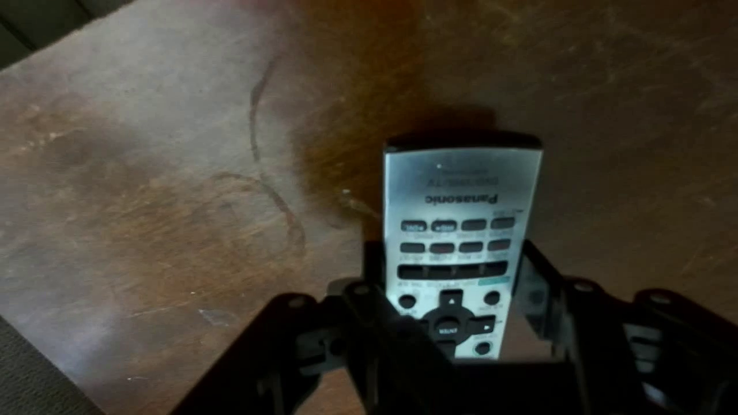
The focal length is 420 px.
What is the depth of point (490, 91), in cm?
15.7
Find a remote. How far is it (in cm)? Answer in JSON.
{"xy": [459, 173], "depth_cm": 13.7}
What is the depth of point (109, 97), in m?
0.150
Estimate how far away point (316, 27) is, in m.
0.144
